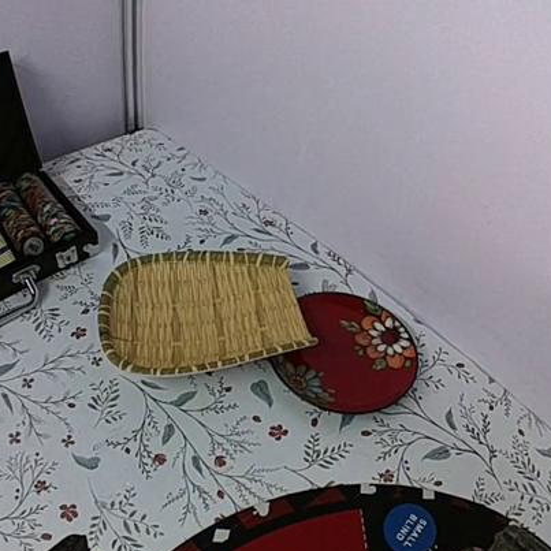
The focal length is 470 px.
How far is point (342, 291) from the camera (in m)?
0.53
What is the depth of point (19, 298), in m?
0.48
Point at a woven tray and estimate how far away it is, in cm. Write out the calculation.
Position in the image: (189, 311)
Edges: (98, 326), (292, 293)
Size in pixels = √((292 - 98)² + (326 - 293)²) = 197 px
True size ≈ 20.6 cm
Depth = focal length × true size / size in pixels = 470 × 20.6 / 197 = 49.1 cm
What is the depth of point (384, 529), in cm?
36.2
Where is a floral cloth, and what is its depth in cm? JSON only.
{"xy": [3, 443], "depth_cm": 36.6}
